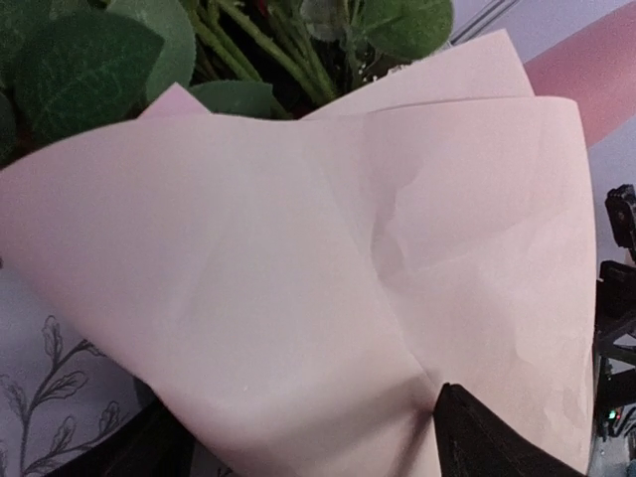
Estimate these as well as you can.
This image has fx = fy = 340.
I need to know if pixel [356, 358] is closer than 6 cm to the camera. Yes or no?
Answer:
no
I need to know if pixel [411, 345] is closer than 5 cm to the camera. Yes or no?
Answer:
no
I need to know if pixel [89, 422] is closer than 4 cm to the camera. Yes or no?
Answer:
no
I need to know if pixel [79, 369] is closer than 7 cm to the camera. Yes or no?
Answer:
no
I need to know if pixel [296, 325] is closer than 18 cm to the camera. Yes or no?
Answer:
yes
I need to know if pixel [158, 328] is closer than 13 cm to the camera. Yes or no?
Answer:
yes
